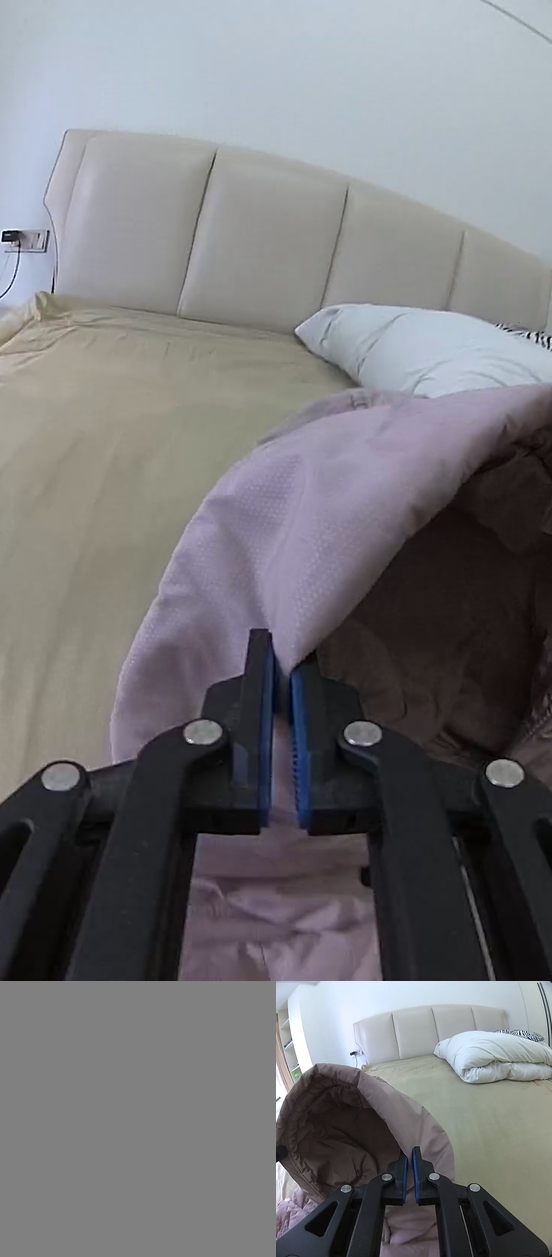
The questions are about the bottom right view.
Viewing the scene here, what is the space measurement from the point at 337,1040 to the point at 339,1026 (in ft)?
0.70

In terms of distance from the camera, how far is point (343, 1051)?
4.854 feet

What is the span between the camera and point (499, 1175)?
218 millimetres

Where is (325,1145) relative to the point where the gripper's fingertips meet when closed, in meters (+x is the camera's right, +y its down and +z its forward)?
(-0.134, 0.005, 0.040)

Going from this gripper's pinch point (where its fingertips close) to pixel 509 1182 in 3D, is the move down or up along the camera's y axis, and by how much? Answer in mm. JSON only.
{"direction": "down", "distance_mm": 93}

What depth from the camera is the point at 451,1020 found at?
101.6 centimetres

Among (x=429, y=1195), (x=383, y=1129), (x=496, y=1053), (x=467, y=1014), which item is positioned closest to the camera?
(x=429, y=1195)

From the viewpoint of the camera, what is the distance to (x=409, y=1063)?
1135 mm

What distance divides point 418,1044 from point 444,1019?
0.40 m

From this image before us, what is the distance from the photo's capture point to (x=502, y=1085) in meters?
0.52

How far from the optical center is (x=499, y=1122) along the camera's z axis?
0.35 m

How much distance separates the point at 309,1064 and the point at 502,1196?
83.74 inches

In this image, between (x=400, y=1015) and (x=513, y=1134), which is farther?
(x=400, y=1015)

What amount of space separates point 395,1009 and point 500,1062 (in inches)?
52.73

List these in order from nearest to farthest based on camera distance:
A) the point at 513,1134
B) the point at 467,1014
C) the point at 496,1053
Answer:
the point at 513,1134, the point at 496,1053, the point at 467,1014

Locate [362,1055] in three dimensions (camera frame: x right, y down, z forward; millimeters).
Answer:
(-666, -833, 1484)

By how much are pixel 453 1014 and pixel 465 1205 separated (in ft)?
4.87

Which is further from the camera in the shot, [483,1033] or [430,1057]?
[430,1057]

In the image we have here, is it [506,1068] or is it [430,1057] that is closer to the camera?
[506,1068]

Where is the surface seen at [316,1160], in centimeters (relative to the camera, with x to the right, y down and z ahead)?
(-14.5, 6.2, 15.0)

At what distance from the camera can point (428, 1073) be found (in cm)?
80.7

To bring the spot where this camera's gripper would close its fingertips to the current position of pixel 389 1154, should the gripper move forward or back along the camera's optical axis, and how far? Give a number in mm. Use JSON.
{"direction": "forward", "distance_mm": 43}

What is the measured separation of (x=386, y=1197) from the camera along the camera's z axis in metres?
0.06

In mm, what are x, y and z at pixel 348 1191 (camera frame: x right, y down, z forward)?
(-36, 41, 59)

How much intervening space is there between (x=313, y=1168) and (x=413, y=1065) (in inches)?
41.11

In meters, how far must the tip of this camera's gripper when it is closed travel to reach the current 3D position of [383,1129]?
0.06

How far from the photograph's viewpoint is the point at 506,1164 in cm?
23.3
